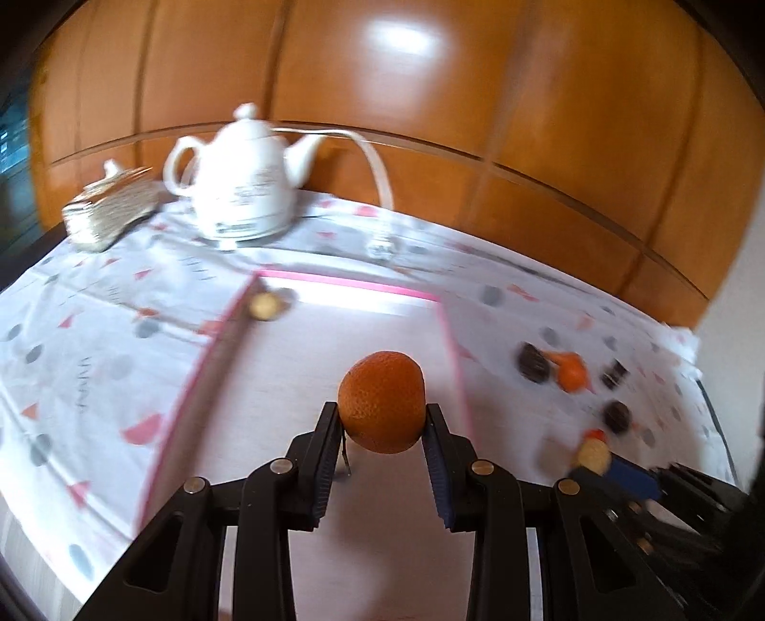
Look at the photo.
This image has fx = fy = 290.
[request] If the gripper always grabs whichever remaining object is closest to the camera, would it grab the orange located at (x=381, y=395) later than the white kettle?
(A) no (B) yes
[reply] (A) no
[request] Which side edge of the image is the white kettle close to, left or right?
(A) right (B) left
[reply] (B) left
[request] If the image were wrongly displayed as its mirror image, which way would one look from the white kettle to find the orange located at (x=381, y=395), left or right?
(A) right (B) left
[reply] (B) left
[request] If both were identical tools, which would look smaller to this wrist camera, the white kettle or the orange located at (x=381, y=395)?
(A) the white kettle (B) the orange
[reply] (A) the white kettle
[request] Starting a slow upward pan at the bottom of the picture, which would a viewer see before the other: the white kettle or the orange located at (x=381, y=395)?
(A) the orange (B) the white kettle
[reply] (A) the orange
